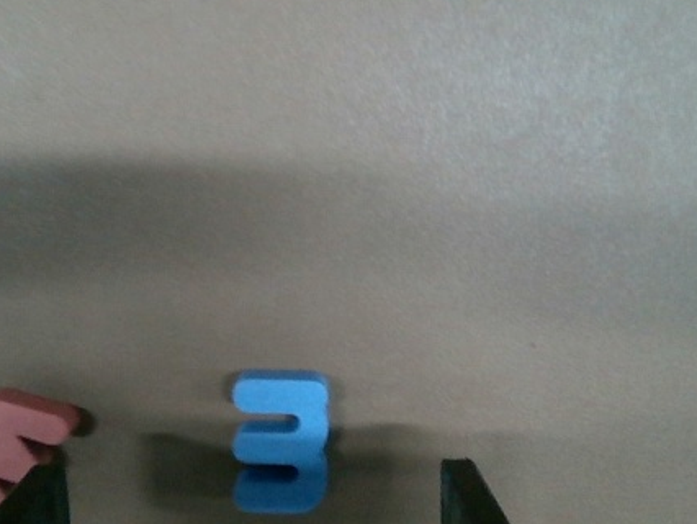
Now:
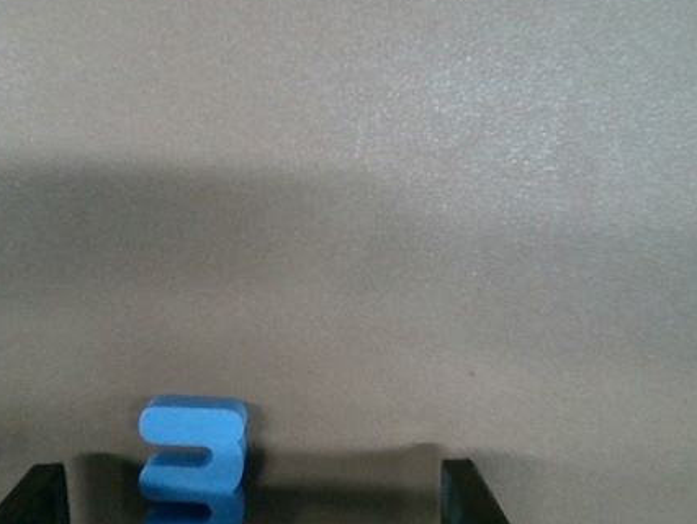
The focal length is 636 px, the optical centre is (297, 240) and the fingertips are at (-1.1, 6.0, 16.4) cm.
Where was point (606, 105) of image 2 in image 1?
[655, 95]
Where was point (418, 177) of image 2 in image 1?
[481, 166]
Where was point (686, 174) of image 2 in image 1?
out of view
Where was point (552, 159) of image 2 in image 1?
[605, 147]
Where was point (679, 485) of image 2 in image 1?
out of view
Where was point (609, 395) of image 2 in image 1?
[660, 362]
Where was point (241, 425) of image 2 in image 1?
[325, 395]
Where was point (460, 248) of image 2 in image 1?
[520, 230]
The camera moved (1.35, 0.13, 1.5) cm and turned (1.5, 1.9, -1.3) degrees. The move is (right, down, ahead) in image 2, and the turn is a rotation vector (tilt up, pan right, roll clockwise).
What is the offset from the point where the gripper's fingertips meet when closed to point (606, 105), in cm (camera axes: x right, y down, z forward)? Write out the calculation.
In image 1: (655, 95)
Lens distortion: small, but there's too little parallax to triangulate reliably
Depth ≈ 14.4 cm
Right of the camera = (x - centre x) × depth / focal length = (606 - 297) × 14.4 / 636 = 7.0 cm
Down from the camera = (y - centre y) × depth / focal length = (105 - 240) × 14.4 / 636 = -3.1 cm
Offset = (right, down, depth) - fingertips = (7.0, -3.1, 14.4) - (-1.1, 6.0, 16.4) = (8.1, -9.1, -2.0) cm
Between the fingers? no
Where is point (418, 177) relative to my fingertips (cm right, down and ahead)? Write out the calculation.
In image 1: (481, 166)
Lens distortion: small
Without the rotation = (481, 166) rotated by (-1.5, -1.9, 1.3) degrees = (459, 187)
Disparity in x = 459 - 418 = 41 px
Pixels from centre = 459 - 297 = 162 px
Depth = (focal length × move right - pixels from centre × move ahead) / disparity = (636 × 1.35 - 162 × 1.5) / 41 = (858.6 - 243) / 41 = 615.6 / 41 = 15.0 cm
Right of the camera = (x - centre x) × depth / focal length = (418 - 297) × 15.0 / 636 = 2.9 cm
Down from the camera = (y - centre y) × depth / focal length = (177 - 240) × 15.0 / 636 = -1.5 cm
Offset = (right, down, depth) - fingertips = (2.9, -1.5, 15.0) - (-1.1, 6.0, 16.4) = (4.0, -7.5, -1.4) cm
Between the fingers? no
